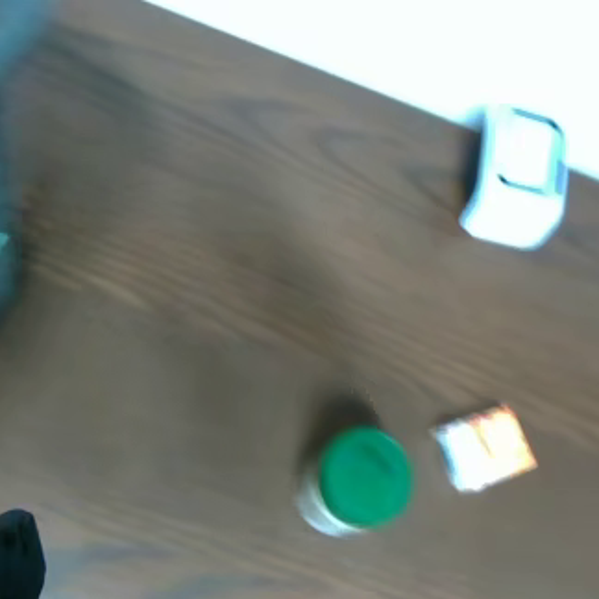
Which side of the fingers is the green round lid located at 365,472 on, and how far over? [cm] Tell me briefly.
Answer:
Something like 3.0 cm to the right.
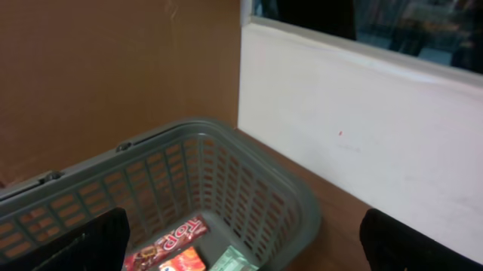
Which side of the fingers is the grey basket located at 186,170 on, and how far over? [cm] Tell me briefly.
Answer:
Something like 11.6 cm to the left.
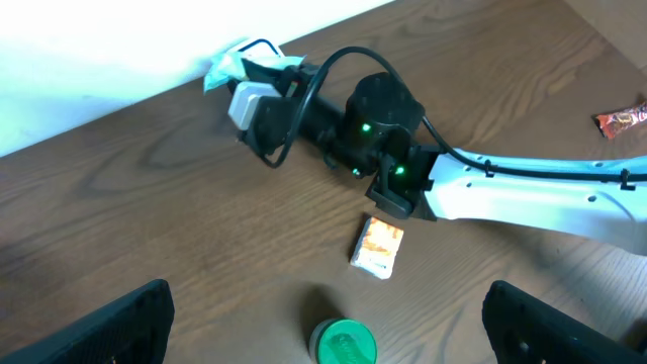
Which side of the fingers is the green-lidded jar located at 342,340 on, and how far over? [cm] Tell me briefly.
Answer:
Something like 1.8 cm to the right.
